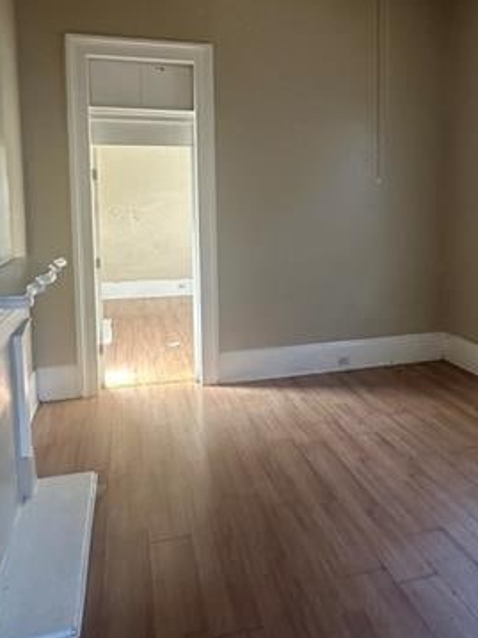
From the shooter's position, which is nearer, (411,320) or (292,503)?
(292,503)

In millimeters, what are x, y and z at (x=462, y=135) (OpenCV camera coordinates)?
(1748, -1435, 4013)

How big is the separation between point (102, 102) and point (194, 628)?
125 inches

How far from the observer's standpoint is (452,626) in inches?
73.2

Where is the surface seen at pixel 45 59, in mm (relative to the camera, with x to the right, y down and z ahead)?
(-1246, -1715, 3573)

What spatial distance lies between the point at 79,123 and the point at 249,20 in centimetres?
140

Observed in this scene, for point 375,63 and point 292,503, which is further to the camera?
point 375,63

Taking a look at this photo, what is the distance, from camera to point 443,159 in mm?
4229

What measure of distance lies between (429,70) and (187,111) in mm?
1932

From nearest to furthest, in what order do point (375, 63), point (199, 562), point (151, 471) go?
point (199, 562), point (151, 471), point (375, 63)

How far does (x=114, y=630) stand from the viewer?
196 cm

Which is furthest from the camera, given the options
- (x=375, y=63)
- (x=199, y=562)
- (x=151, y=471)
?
(x=375, y=63)

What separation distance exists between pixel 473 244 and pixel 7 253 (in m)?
3.21

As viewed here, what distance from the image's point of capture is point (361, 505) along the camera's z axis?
2562 mm

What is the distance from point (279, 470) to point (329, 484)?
28cm

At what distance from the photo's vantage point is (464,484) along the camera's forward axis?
8.80 ft

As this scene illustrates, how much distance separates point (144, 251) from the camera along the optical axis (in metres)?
7.86

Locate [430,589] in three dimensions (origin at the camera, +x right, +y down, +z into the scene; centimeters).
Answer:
(68, 92, 203)

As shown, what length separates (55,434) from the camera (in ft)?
11.4

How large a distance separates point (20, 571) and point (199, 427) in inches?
55.3

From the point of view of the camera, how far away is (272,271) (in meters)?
4.17

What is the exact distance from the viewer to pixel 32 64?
3.56 m

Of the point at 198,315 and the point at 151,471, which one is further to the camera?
the point at 198,315
